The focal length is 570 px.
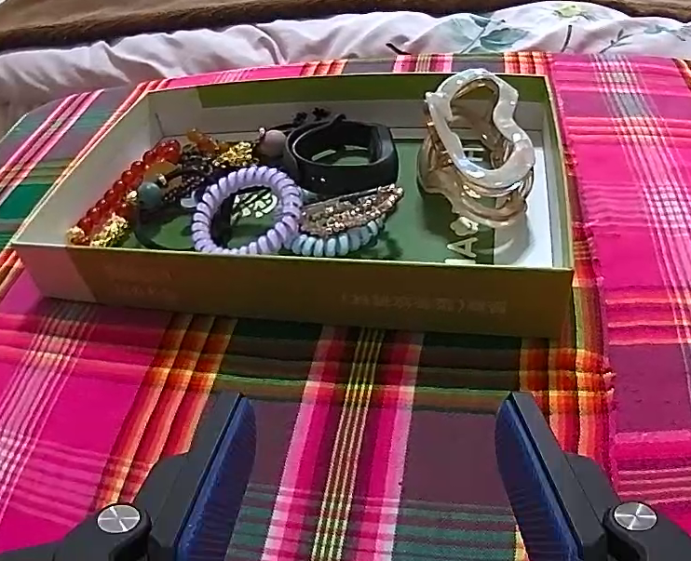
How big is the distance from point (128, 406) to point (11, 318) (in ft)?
0.326

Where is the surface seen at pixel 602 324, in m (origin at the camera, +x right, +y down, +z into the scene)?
(0.097, 0.017, 0.201)

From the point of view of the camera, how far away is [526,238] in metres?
0.239

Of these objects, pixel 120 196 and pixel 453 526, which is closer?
pixel 453 526

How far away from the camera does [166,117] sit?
34.2 cm

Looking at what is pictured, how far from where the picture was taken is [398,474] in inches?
6.89

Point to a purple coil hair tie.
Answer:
(246, 207)

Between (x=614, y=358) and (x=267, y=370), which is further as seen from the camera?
(x=267, y=370)

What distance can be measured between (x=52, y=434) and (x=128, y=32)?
594 millimetres

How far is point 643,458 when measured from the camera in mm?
161

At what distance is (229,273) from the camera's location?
8.38 inches

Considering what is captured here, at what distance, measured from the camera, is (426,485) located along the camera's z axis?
0.170 m

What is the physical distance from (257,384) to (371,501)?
0.063m

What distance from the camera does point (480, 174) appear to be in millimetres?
225

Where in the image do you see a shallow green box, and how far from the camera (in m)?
(281, 295), 0.215 m

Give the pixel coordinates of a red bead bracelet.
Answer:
(123, 189)

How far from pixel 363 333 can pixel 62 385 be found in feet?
0.425

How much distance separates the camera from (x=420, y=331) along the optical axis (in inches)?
8.40

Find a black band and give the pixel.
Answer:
(342,156)

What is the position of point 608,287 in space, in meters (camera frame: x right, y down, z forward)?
(0.105, 0.003, 0.214)

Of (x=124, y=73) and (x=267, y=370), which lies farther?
(x=124, y=73)
